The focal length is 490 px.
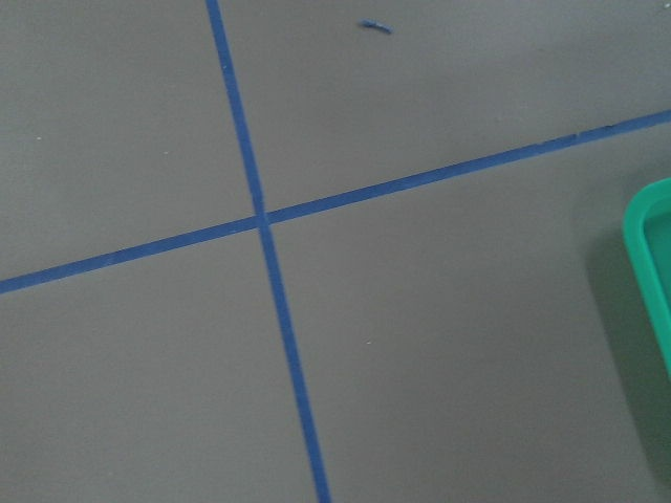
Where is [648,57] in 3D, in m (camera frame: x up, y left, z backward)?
(0.170, -0.271, -0.419)

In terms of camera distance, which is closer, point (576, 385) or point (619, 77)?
point (576, 385)

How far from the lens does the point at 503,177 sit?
1.332 ft

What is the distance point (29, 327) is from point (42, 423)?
76 mm

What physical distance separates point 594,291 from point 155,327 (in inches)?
14.05

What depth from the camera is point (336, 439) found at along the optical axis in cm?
38.2

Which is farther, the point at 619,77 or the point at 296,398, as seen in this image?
the point at 619,77

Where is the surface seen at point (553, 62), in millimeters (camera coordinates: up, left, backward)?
(164, -187, -417)

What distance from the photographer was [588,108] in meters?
0.41

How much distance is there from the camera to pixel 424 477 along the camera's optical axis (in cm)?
38.1

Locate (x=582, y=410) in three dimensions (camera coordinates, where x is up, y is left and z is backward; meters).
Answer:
(-0.125, -0.198, -0.389)

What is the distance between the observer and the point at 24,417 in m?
0.38

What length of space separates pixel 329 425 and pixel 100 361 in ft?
0.62

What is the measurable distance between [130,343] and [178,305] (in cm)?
4.8

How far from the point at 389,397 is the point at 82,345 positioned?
247 mm

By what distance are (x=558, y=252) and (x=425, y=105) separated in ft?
0.54

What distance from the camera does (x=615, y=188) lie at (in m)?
0.41

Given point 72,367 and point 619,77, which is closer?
point 72,367

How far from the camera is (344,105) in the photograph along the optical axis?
0.41 meters

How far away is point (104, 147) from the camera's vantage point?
15.77 inches

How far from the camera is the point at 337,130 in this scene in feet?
1.33
